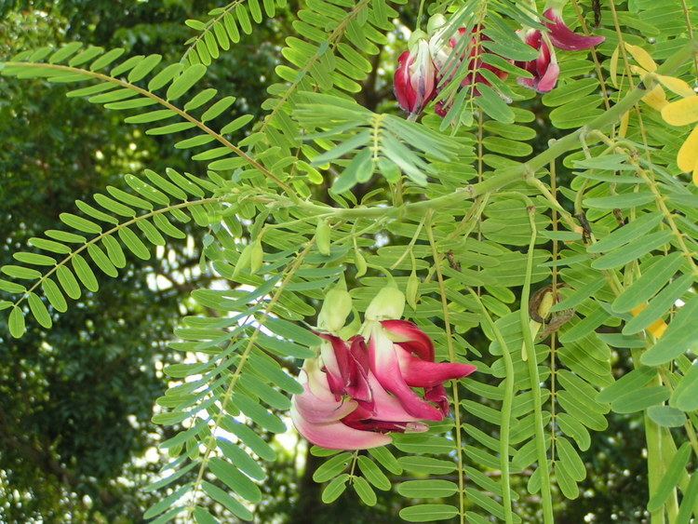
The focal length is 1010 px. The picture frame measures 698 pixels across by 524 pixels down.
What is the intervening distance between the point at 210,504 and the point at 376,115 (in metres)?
1.76

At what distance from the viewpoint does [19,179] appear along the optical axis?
2.25 metres

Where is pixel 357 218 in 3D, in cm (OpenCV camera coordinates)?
(1, -3, 60)

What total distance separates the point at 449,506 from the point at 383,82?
2319 mm

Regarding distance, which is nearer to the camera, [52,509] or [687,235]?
[687,235]

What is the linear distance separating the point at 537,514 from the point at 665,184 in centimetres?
208

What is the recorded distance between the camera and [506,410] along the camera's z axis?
52 cm

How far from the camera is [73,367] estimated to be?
2.16m

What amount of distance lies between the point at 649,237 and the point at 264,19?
2037 mm

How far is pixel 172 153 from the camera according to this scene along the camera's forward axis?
2250 millimetres

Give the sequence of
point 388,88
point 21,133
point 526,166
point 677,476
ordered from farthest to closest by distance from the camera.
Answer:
point 388,88 → point 21,133 → point 526,166 → point 677,476

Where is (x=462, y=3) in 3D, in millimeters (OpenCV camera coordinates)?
(91, -208, 809)

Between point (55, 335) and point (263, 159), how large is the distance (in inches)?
62.5

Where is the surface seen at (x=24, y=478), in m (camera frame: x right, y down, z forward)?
(-0.74, 0.50, 2.30)

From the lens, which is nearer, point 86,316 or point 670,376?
point 670,376

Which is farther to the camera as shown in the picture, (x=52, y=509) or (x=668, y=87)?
(x=52, y=509)

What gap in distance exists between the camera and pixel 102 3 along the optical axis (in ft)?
7.40

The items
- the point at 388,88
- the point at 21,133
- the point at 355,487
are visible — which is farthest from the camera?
the point at 388,88

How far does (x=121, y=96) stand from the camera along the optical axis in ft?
2.07

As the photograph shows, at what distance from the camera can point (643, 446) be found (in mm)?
2441

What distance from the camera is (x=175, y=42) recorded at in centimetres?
225

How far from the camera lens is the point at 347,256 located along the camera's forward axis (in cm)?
68

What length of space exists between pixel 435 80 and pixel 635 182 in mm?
206
